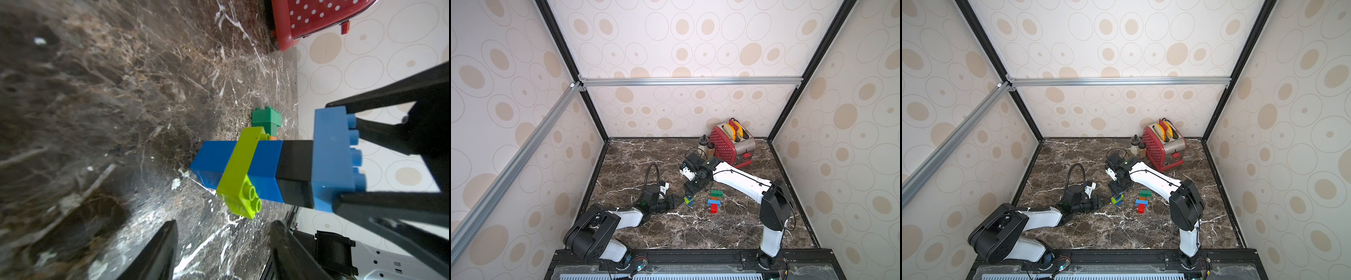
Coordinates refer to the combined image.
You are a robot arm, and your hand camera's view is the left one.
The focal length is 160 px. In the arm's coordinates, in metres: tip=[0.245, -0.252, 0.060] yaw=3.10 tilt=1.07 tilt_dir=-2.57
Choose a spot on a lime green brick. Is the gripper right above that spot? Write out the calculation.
Lime green brick: at (239, 170)
Spot straight below the gripper: (168, 210)
Offset right in the picture ≈ 0.022 m
Offset up in the picture ≈ 0.031 m
Picture right, in the arm's axes = (cos(yaw), sin(yaw)) = (cos(3.10), sin(3.10)) = (-0.999, 0.042)
Picture up, in the arm's axes = (-sin(yaw), cos(yaw)) = (-0.042, -0.999)
Move = offset right × picture right + offset up × picture up = 0.022 × (-0.999, 0.042) + 0.031 × (-0.042, -0.999) = (-0.023, -0.030) m
Target = tip + move = (0.245, -0.252) + (-0.023, -0.030) = (0.222, -0.282) m
Distance to move = √((-0.023)² + (-0.030)²) = 0.038 m
Lined up (within 0.02 m)? 0.038 ≥ 0.02, so no
